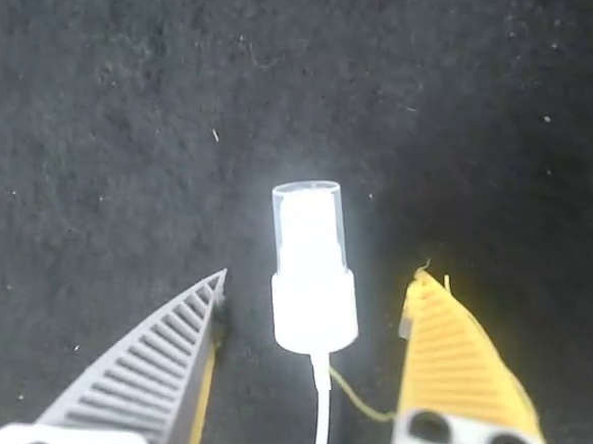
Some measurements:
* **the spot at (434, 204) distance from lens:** 13.5 cm
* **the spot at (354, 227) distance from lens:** 14.0 cm
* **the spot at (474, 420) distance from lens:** 8.1 cm
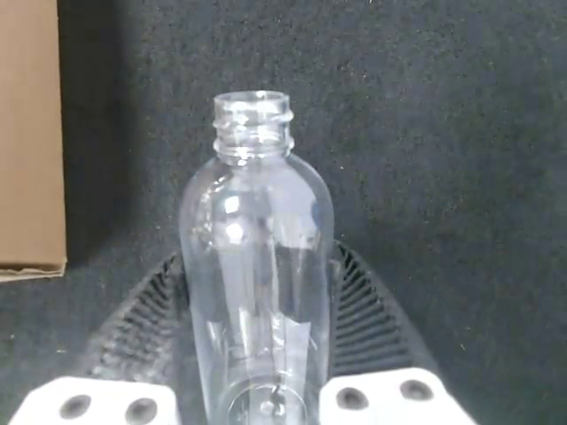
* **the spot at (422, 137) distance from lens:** 17.4 cm
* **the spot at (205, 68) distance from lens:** 17.5 cm
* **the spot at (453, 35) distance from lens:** 18.0 cm
